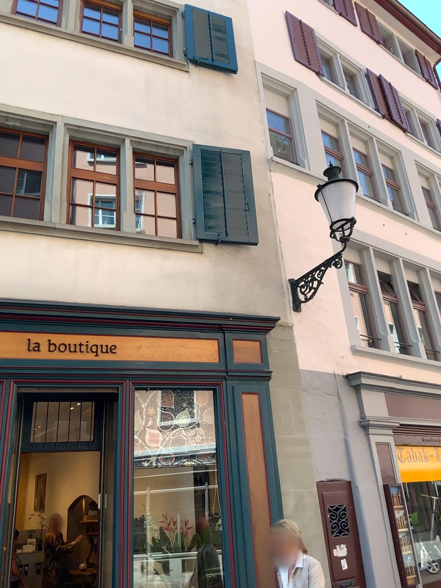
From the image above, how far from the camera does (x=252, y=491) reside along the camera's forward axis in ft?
15.2

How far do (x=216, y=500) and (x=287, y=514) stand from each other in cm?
73

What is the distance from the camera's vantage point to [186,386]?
4.90 meters

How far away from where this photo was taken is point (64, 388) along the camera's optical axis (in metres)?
4.48

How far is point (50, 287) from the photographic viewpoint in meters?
4.73

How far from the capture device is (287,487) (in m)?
4.90

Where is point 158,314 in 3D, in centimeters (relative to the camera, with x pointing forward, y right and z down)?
(492, -63, 22)

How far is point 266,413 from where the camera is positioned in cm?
497

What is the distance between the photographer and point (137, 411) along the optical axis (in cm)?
466

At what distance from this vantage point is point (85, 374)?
4.54m

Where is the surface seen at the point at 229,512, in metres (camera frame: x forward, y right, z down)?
(4.53, 0.08, 2.03)

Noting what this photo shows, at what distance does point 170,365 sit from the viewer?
15.9ft

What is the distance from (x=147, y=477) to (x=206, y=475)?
1.90ft

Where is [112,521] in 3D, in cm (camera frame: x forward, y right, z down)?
(422, -94, 197)
